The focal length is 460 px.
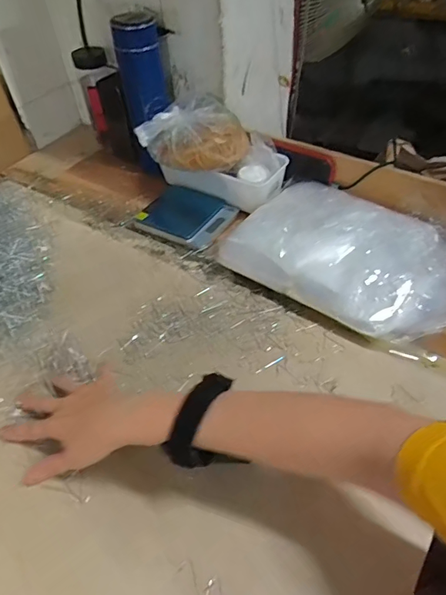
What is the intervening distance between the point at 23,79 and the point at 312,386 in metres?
0.694

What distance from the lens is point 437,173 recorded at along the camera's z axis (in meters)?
1.011

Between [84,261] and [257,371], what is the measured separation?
300mm

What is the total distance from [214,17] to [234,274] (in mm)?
343

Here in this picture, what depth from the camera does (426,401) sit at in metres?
0.480

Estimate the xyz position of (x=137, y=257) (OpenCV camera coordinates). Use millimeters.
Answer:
(-118, -55, 665)

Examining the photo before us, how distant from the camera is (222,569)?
0.375 metres

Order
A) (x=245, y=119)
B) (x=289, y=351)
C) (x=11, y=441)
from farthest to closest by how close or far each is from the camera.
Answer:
(x=245, y=119) > (x=289, y=351) > (x=11, y=441)

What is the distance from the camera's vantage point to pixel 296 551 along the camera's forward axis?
0.376 m

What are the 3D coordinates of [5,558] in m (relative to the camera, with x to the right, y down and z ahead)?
(-0.189, 0.229, 0.403)

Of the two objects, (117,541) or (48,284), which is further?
(48,284)

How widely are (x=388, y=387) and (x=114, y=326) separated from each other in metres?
0.331

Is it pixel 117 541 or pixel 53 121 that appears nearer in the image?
pixel 117 541

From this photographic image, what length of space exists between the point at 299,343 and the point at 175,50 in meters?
0.478

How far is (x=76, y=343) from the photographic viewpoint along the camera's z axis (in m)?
0.558

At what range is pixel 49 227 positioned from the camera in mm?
715

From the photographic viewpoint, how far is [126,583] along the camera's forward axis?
0.377 meters

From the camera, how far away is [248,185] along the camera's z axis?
675mm

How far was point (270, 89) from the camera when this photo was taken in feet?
2.696

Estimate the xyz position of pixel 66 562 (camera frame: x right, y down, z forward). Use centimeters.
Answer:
(-13.5, 22.9, 39.5)

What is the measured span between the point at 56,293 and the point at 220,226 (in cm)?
24.6

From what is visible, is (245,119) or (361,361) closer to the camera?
(361,361)

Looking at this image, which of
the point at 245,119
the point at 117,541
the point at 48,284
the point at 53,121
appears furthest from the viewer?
the point at 53,121
